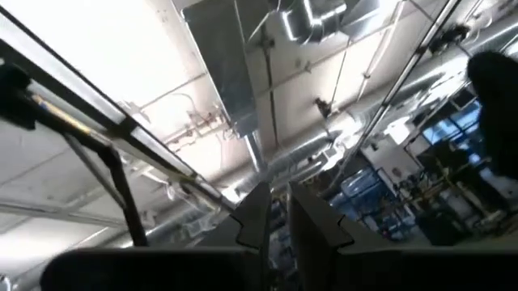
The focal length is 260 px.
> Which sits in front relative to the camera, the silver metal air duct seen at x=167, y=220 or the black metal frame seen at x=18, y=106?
the black metal frame
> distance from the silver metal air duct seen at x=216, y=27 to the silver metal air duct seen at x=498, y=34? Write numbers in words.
five hundred ten centimetres
